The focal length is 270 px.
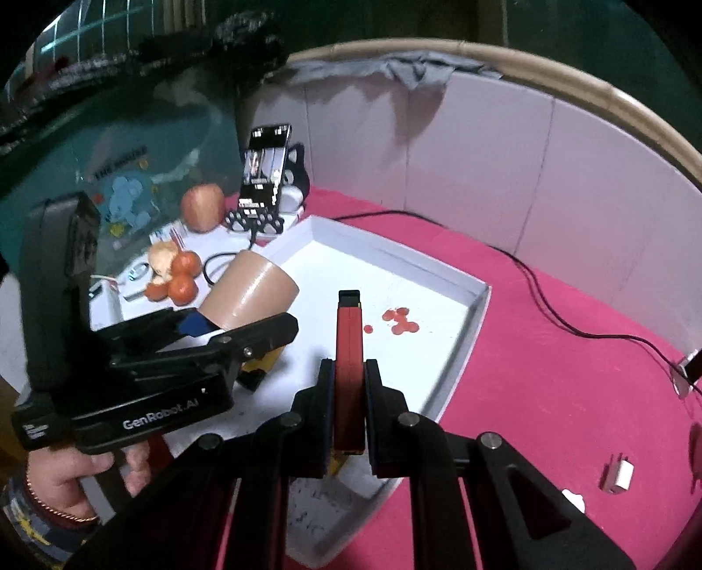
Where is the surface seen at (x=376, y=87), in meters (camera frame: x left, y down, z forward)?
(-0.043, -0.310, 0.311)

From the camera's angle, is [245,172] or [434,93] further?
[245,172]

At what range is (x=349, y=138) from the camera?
0.400 meters

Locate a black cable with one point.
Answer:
(569,326)

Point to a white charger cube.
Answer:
(617, 475)

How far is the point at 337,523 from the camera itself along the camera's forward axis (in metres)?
0.151

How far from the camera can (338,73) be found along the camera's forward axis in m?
0.314

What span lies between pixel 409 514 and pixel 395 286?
0.802 ft

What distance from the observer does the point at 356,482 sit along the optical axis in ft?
0.504

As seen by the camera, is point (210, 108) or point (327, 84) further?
point (210, 108)

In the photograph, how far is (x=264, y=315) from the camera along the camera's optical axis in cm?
15.0

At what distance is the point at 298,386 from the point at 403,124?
1.223 ft

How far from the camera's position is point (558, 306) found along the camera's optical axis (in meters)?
0.285

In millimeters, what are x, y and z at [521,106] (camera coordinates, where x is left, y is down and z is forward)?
(-214, -235, 219)

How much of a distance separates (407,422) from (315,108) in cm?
49.2

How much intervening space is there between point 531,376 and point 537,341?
0.051 m

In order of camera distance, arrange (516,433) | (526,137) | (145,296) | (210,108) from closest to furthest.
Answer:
(516,433) → (526,137) → (145,296) → (210,108)

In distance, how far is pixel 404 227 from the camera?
0.407 meters

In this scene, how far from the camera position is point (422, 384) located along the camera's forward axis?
23.4cm
